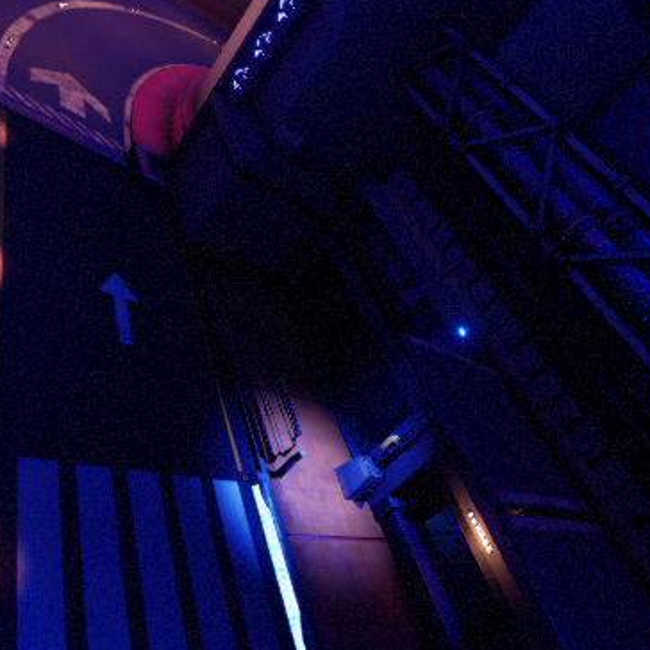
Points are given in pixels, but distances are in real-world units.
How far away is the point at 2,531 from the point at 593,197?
46.8 feet

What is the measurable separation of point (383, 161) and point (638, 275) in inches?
464

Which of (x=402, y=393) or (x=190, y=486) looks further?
(x=402, y=393)

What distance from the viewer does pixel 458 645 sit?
13.5 meters

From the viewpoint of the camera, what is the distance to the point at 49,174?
1869cm

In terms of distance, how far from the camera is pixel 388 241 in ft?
65.5

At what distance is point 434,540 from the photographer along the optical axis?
50.8 ft

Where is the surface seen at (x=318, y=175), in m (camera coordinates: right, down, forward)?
(-0.14, -5.19, 20.85)

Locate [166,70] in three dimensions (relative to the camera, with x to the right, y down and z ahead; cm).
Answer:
(-855, -1383, 3344)

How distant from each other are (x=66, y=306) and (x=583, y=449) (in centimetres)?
1298

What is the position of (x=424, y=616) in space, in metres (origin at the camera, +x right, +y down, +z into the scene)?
(2.62, 7.68, 14.24)

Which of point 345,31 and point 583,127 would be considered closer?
point 345,31

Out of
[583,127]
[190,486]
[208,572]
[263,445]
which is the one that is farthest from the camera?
[583,127]

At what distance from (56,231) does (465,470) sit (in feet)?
43.2

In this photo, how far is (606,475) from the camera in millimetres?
11967

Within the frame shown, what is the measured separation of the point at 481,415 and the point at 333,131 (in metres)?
12.3

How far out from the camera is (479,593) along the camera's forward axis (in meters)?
14.0

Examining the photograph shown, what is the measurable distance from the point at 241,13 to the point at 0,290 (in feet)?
164

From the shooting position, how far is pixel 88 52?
1104 inches

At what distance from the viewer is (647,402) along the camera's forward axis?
1292cm

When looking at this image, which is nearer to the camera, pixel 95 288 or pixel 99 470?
pixel 99 470

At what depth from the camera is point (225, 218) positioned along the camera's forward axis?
20439mm

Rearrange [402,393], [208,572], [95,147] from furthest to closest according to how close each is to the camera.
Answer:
[95,147] > [402,393] > [208,572]
